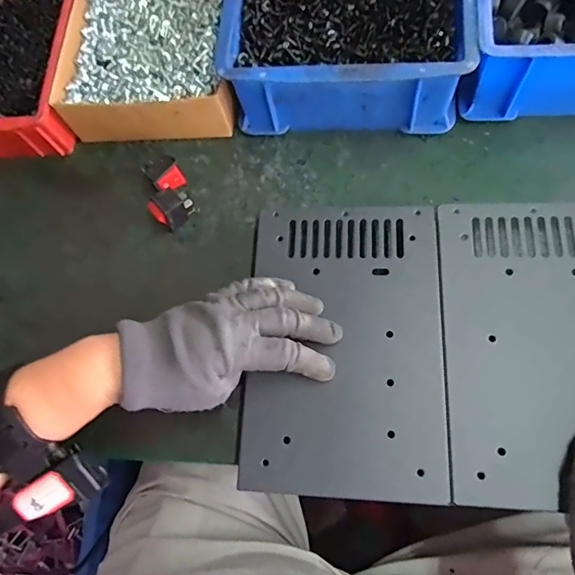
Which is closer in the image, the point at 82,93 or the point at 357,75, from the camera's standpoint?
the point at 357,75

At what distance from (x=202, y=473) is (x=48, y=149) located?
0.371 metres

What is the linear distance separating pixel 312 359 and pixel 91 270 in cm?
22.6

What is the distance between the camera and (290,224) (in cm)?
40.2

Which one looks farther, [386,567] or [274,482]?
[386,567]

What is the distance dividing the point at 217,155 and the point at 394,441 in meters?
0.302

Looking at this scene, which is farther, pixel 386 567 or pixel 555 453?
pixel 386 567

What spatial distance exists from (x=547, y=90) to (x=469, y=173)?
87 millimetres

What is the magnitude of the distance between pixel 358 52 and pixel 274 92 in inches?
3.36

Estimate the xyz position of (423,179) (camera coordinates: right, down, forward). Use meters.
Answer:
(0.122, -0.097, 0.417)

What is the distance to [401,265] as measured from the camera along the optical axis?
0.377m

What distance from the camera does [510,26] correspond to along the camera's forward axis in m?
0.412

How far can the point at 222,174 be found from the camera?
442mm

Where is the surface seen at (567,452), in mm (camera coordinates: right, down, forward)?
(193, 113, 320)

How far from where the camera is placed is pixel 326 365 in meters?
0.341

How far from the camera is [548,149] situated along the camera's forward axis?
408 mm

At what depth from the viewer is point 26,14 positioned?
0.499 meters

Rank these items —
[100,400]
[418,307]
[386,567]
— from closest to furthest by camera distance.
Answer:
[100,400]
[418,307]
[386,567]

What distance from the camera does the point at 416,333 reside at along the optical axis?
1.166 feet

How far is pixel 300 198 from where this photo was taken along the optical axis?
1.392ft

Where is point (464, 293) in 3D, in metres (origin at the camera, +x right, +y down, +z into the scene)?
(0.138, 0.005, 0.362)

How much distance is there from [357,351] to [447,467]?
101 mm

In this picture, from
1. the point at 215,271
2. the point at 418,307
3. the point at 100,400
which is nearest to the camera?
the point at 100,400
